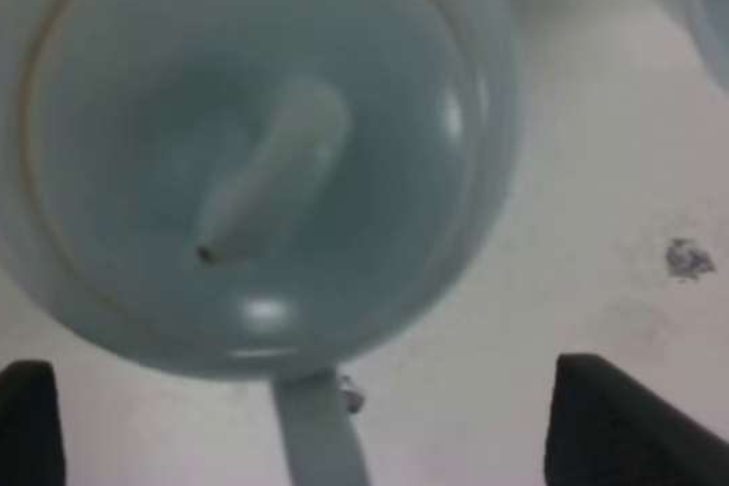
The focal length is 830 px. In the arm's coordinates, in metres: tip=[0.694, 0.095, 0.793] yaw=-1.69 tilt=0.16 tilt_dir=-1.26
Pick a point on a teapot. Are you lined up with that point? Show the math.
Teapot: pixel (236, 116)
Spot straight below the gripper: (323, 378)
Gap right in the image ≈ -0.013 m
Gap up in the image ≈ 0.049 m
Image right, in the arm's axes = (cos(yaw), sin(yaw)) = (cos(-1.69), sin(-1.69)) = (-0.119, -0.993)
Image up, in the arm's axes = (-sin(yaw), cos(yaw)) = (0.993, -0.119)
Move = gap right × image right + gap up × image up = -0.013 × (-0.119, -0.993) + 0.049 × (0.993, -0.119) = (0.050, 0.007) m
New position = tip + move = (0.694, 0.095) + (0.050, 0.007) = (0.744, 0.102) m
Length of the move = √(0.050² + 0.007²) = 0.050 m
Lined up (within 0.02 m)? 0.050 ≥ 0.02, so no
